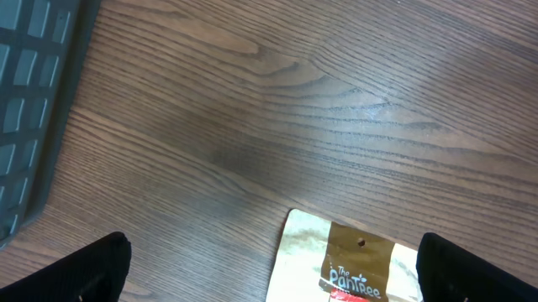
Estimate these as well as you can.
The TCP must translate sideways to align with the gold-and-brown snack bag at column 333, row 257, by 2.4 in right.
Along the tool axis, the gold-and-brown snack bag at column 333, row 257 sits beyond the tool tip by 4.8 in.
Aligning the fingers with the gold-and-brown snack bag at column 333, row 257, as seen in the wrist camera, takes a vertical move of 5.4 in down.
